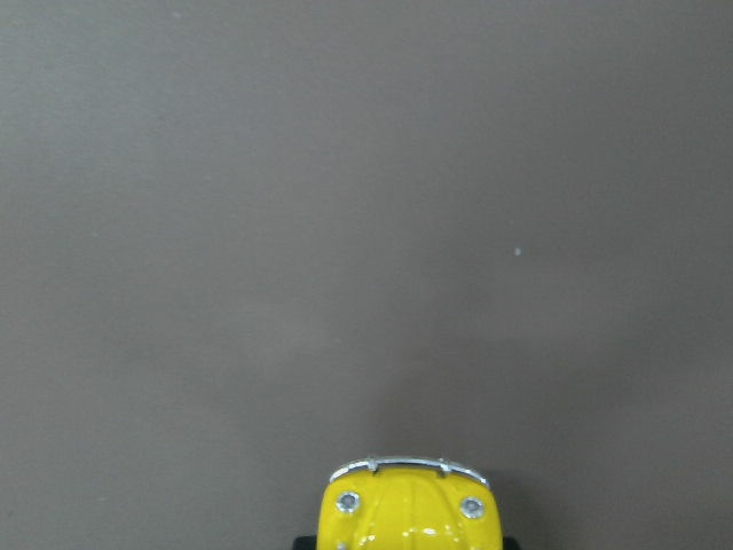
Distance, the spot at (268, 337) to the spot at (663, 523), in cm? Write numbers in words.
fourteen centimetres
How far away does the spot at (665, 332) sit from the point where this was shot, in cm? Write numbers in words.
seventeen centimetres
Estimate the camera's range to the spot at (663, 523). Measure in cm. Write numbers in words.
seventeen centimetres
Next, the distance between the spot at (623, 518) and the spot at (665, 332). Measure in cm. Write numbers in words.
six centimetres
